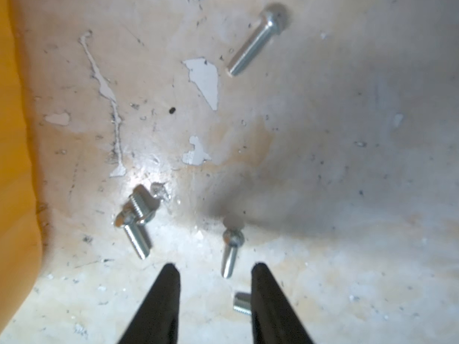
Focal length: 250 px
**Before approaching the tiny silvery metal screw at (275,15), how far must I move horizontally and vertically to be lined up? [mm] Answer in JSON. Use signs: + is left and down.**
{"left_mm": -22, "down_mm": -84}

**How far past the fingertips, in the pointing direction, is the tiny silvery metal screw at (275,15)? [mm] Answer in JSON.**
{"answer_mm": 38}

